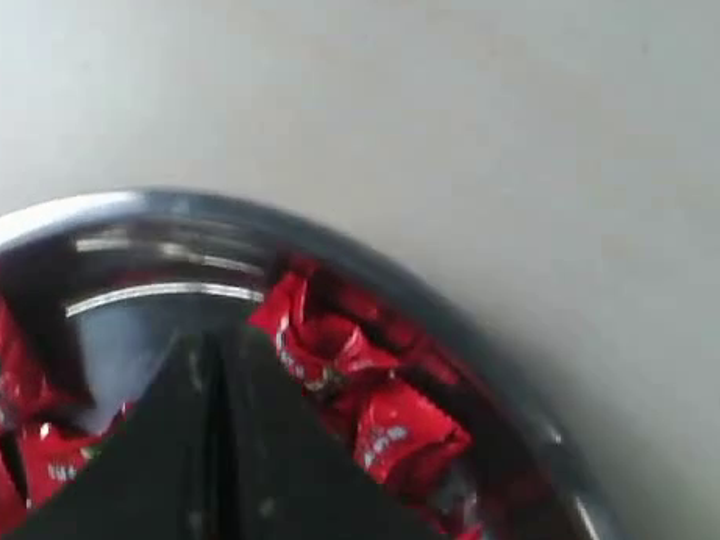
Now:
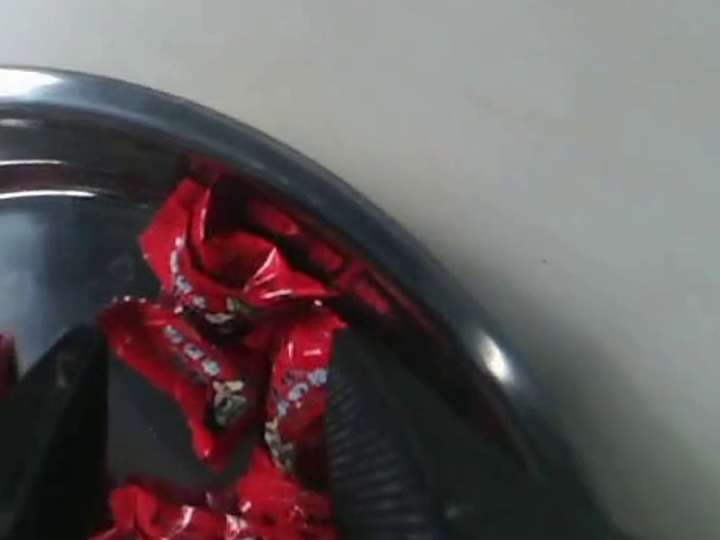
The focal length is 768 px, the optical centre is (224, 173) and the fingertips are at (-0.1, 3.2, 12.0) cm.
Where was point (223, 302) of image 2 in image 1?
[319, 372]
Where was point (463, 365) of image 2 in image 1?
[513, 428]
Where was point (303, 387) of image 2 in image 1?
[385, 441]
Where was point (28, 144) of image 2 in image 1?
[163, 249]
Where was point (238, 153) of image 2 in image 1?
[326, 251]
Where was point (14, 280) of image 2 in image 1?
[148, 358]
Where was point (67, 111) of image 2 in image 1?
[193, 221]
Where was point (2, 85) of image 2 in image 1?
[144, 204]
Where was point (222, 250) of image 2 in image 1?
[317, 330]
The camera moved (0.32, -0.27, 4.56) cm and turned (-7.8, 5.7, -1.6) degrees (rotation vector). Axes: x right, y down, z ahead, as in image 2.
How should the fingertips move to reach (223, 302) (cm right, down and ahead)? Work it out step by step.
In image 1: (319, 372)
Lens distortion: small
Corrected for the turn = (319, 372) rotated by (7.8, -5.7, 1.6) degrees = (237, 264)
Parallax in y = 264 - 302 = -38 px
Pixels from centre = 264 - 173 = 91 px
Depth = (focal length * move down - pixels from centre * move ahead) / parallax = (768 * (-0.27) - 91 * 4.56) / (-38) = (-207.36 - 414.96) / (-38) = -622.32 / (-38) = 16.4 cm
Right of the camera = (x - centre x) * depth / focal length = (223 - 224) * 16.4 / 768 = 0.0 cm
Down from the camera = (y - centre y) * depth / focal length = (302 - 173) * 16.4 / 768 = 2.8 cm
Offset = (right, down, depth) - fingertips = (0.0, 2.8, 16.4) - (-0.1, 3.2, 12.0) = (0.1, -0.4, 4.4) cm
Between the fingers? no
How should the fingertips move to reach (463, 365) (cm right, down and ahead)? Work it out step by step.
In image 1: (513, 428)
Lens distortion: small
Corrected for the turn = (513, 428) rotated by (7.8, -5.7, 1.6) degrees = (415, 317)
Parallax in x = 415 - 463 = -48 px
Pixels from centre = 415 - 224 = 191 px
Depth = (focal length * move right - pixels from centre * move ahead) / parallax = (768 * 0.32 - 191 * 4.56) / (-48) = (245.76 - 870.96) / (-48) = -625.2 / (-48) = 13.0 cm
Right of the camera = (x - centre x) * depth / focal length = (463 - 224) * 13.0 / 768 = 4.0 cm
Down from the camera = (y - centre y) * depth / focal length = (365 - 173) * 13.0 / 768 = 3.2 cm
Offset = (right, down, depth) - fingertips = (4.0, 3.2, 13.0) - (-0.1, 3.2, 12.0) = (4.1, 0.0, 1.0) cm
Between the fingers? maybe
